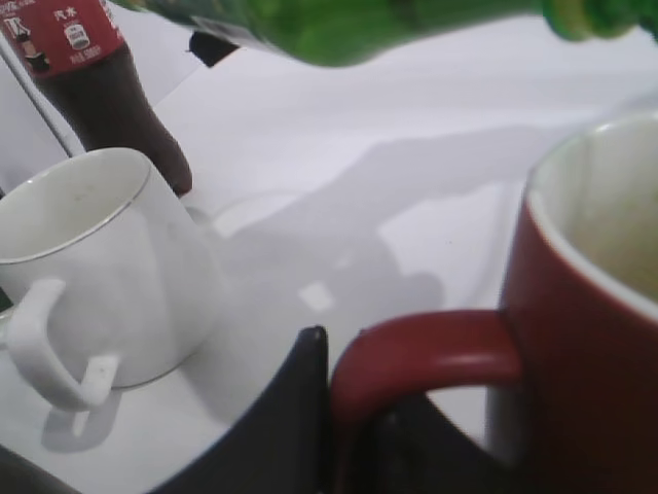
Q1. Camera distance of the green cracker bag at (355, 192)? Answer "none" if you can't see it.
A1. none

Q2. Taking depth into account, what's the distance between the white mug at (99, 273) and point (333, 435)? Answer "none" if you can't see it.
A2. About 163 mm

Q3. am i right that point (131, 137) is further from camera than point (186, 463)
True or false?
A3. True

Q4. Point (44, 410) or point (597, 161): which one is nearer the camera?
A4. Point (597, 161)

Q5. Does the photo show a cola bottle? True or false?
A5. True

